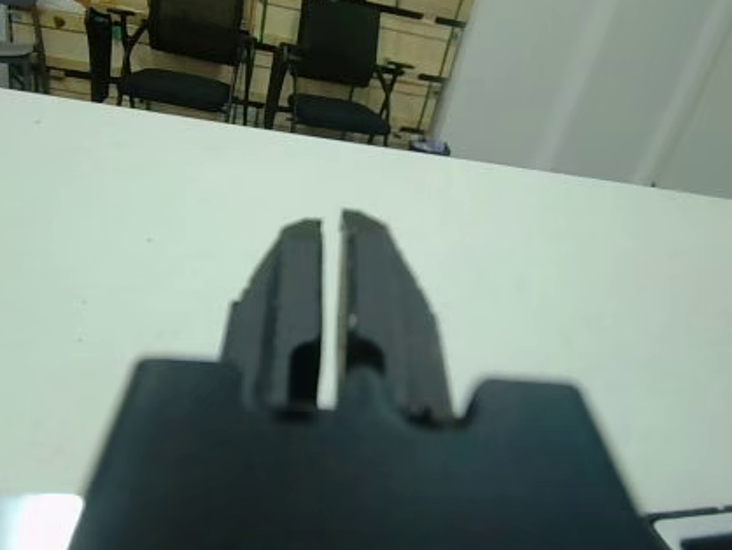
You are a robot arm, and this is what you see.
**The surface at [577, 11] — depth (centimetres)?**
Looking through the camera, the surface at [577, 11] is about 253cm away.

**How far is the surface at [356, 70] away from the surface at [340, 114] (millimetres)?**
Measured point to point, the surface at [356, 70] and the surface at [340, 114] are 296mm apart.

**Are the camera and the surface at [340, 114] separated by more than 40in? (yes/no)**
yes

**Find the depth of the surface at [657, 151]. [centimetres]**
Measured from the camera, the surface at [657, 151] is 272cm away.

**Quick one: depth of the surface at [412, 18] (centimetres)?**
The range from the camera to the surface at [412, 18] is 279cm.

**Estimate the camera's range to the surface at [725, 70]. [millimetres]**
The surface at [725, 70] lies at roughly 2387mm from the camera.

